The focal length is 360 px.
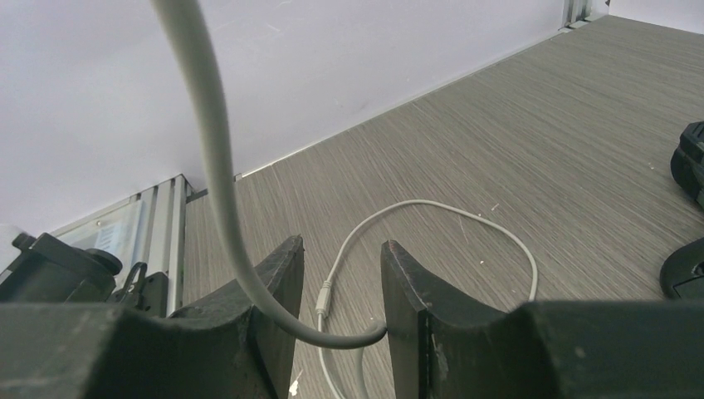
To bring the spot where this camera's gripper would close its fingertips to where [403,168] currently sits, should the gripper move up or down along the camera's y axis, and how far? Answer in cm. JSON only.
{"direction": "up", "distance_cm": 6.1}

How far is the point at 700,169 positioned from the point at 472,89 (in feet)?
0.955

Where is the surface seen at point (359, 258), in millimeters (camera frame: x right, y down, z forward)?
(11, 54, 356)

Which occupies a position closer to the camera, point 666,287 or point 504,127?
point 666,287

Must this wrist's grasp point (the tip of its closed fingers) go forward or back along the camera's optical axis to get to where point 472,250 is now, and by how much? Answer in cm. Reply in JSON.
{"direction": "forward", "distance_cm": 17.5}

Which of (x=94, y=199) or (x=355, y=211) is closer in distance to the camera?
(x=355, y=211)

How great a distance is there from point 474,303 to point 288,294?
0.184 ft

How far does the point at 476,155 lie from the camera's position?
1.352 ft

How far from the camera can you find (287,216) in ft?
1.422

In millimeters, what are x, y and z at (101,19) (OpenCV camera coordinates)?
(-298, -223, 431)

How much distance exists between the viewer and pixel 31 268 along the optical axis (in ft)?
0.791

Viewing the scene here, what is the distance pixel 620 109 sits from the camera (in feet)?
1.304

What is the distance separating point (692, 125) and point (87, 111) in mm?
668

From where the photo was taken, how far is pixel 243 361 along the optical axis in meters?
0.065

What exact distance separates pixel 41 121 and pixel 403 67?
0.527m

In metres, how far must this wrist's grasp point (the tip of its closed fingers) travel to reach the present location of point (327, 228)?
0.251

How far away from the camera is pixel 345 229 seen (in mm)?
390

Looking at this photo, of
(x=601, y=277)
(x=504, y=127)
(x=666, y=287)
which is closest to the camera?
(x=666, y=287)

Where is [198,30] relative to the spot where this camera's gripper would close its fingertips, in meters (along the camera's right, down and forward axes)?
(-0.016, -0.040, -0.104)

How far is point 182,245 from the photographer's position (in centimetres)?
46.2

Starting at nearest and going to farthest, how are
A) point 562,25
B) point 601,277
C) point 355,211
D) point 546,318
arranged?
1. point 546,318
2. point 601,277
3. point 355,211
4. point 562,25

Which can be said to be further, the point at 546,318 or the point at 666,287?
the point at 666,287

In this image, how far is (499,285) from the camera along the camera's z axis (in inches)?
11.58

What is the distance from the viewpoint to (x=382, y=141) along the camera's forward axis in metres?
0.485

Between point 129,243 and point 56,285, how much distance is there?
0.249m

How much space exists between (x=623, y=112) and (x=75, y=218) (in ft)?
2.539

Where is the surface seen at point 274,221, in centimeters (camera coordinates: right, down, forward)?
(-8.8, 2.1, 43.4)
